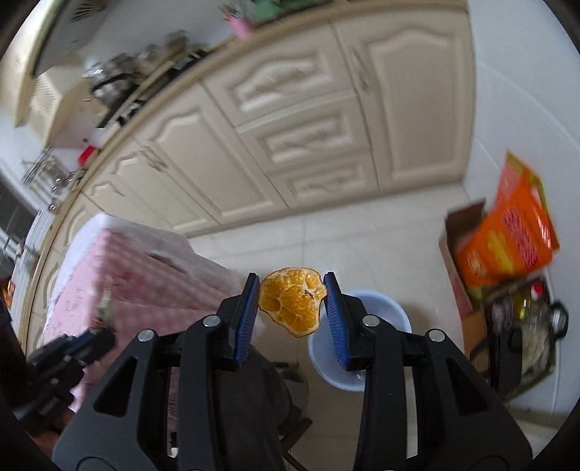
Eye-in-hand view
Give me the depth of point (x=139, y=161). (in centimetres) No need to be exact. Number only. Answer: 79
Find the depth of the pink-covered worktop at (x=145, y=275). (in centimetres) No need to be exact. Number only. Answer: 29
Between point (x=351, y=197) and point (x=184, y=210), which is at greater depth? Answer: point (x=184, y=210)
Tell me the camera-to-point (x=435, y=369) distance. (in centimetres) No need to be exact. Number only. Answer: 5
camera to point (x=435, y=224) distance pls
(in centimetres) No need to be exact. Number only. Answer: 78
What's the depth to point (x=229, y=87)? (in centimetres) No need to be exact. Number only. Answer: 55
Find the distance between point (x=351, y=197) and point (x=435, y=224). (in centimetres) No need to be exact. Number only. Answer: 38
